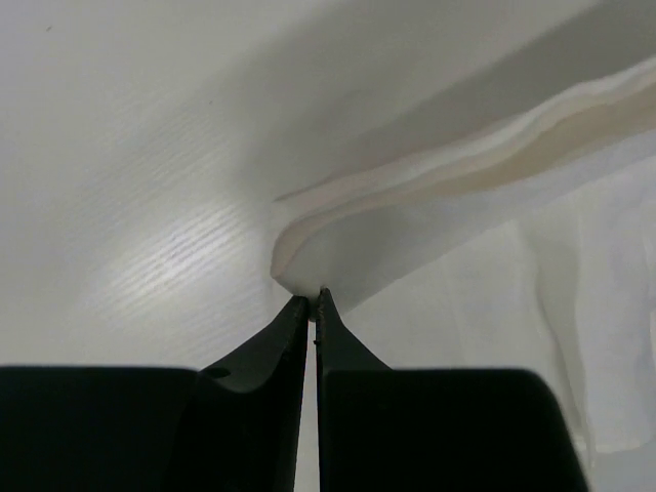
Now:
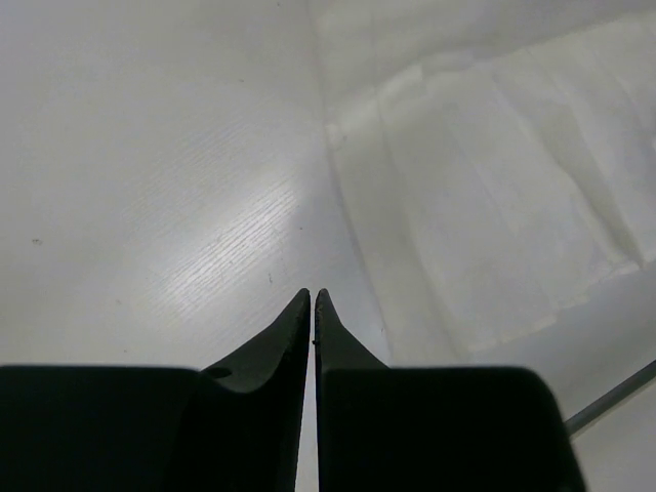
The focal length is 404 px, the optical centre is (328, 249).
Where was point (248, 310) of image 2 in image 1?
out of view
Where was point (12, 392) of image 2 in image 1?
on the gripper
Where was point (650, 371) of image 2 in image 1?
out of view
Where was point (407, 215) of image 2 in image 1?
hidden
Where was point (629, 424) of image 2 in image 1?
out of view
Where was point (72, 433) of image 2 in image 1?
on the gripper
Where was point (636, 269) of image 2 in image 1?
out of view
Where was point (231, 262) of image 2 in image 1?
out of view
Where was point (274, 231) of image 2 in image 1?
hidden
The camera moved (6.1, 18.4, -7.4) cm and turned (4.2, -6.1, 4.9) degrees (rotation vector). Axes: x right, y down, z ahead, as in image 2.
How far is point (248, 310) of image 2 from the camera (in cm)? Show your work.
In image 1: out of view, so can't triangulate
Depth by eye ≈ 34.4 cm
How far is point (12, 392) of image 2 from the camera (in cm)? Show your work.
In image 1: it moves with the camera, so can't triangulate
Depth by eye ≈ 3.3 cm
